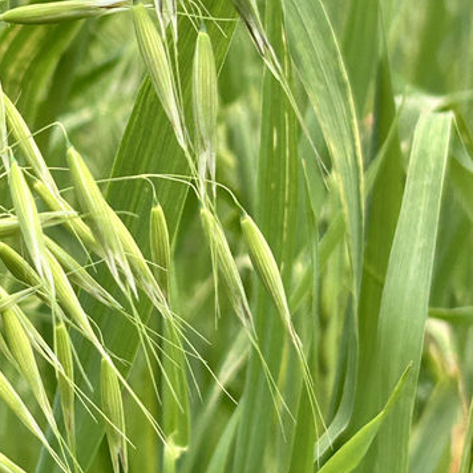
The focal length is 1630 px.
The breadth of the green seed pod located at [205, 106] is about 0.4 cm.
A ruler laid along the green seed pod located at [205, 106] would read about 2.3 cm.
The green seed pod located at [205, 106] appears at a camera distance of 24.0 cm.
